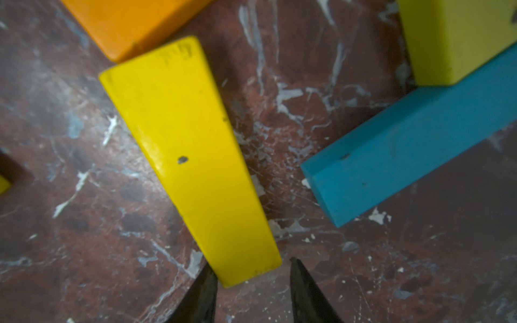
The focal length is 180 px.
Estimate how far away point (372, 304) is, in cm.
13.1
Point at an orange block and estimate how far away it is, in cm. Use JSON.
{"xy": [128, 26], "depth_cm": 4.8}
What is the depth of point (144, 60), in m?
0.051
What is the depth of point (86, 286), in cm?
9.2
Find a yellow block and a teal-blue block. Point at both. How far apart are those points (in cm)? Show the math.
Yellow block: pixel (162, 91), depth ~ 5.4 cm
Teal-blue block: pixel (440, 120), depth ~ 7.1 cm
Offset across the image ~ 10.0 cm
Depth offset = 7.1 - 5.4 = 1.7 cm
Total distance = sqrt(offset across the image**2 + depth offset**2) = sqrt(10.0**2 + 1.7**2) = 10.1 cm
